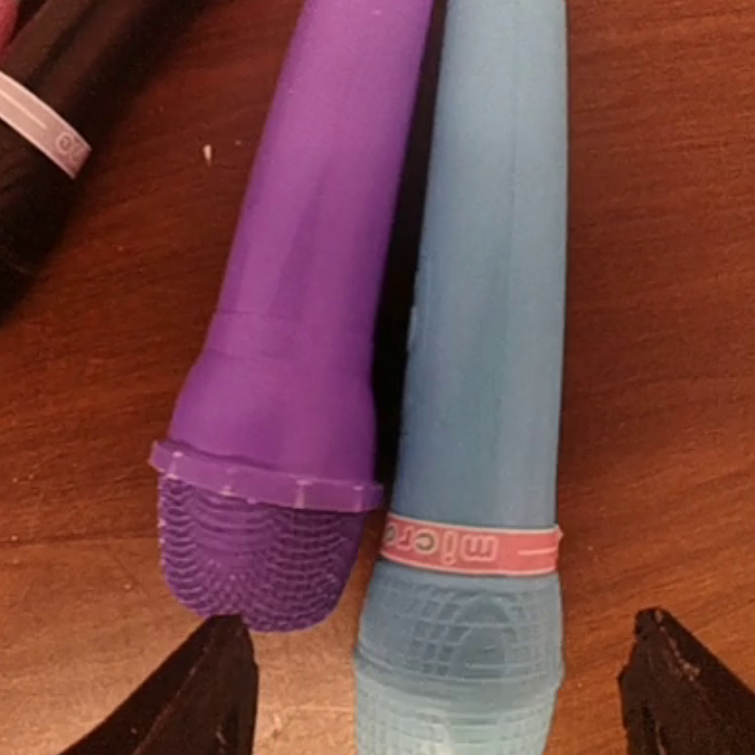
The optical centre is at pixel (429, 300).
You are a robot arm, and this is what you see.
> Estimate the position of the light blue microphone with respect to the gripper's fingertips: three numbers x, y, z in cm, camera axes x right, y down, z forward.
(0.5, 1.7, 2.1)
